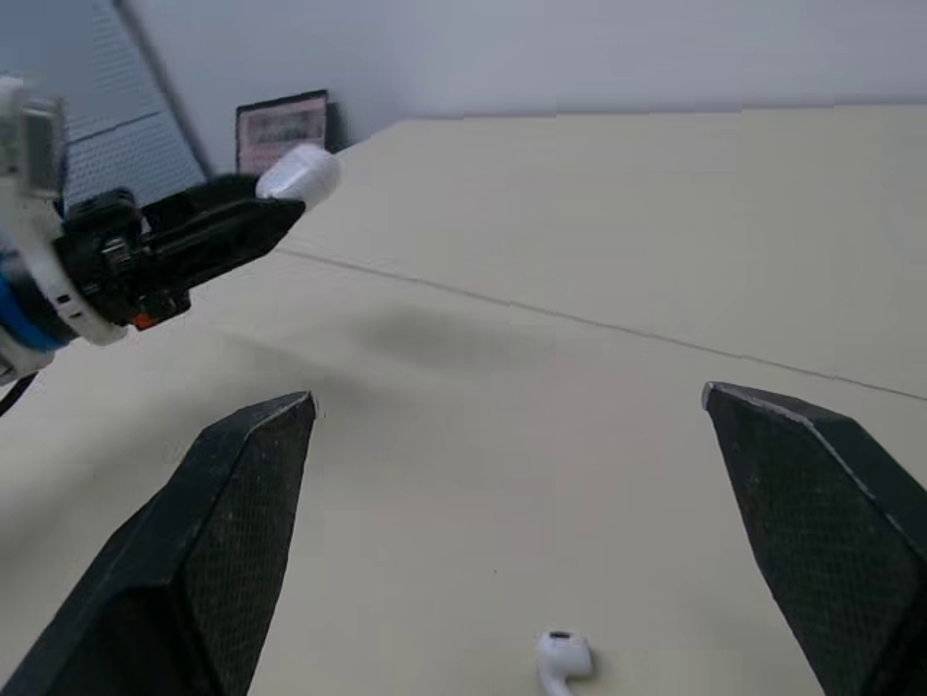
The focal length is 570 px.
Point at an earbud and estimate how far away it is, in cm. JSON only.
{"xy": [565, 653], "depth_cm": 18.1}
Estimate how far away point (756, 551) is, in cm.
8.7
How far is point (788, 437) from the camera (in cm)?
7.7
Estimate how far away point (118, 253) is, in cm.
25.4
